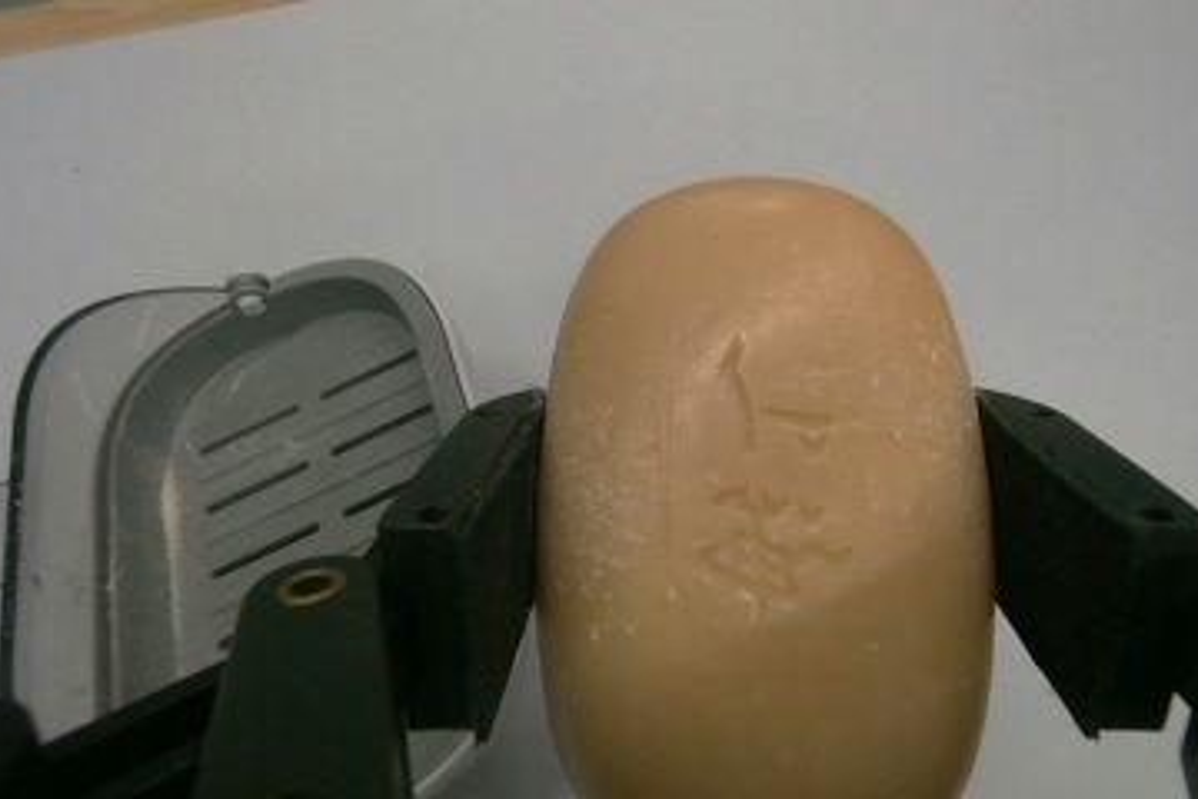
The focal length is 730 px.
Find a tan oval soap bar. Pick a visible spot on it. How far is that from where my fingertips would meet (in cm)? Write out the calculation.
Where the fingertips would meet: at (740, 447), depth: about 11.4 cm
Tan oval soap bar: at (763, 540), depth: about 7.3 cm
Forward = object depth - fingertip depth = 7.3 - 11.4 = -4.1 cm
Right of the fingertips: about -0.1 cm
Down from the fingertips: about 0.7 cm
Distance = sqrt(forward^2 + right^2 + down^2) = sqrt((-4.1)^2 + (-0.1)^2 + 0.7^2) = 4.2 cm
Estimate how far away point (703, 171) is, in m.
0.278
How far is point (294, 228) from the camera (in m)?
0.249
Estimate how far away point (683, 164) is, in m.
0.280
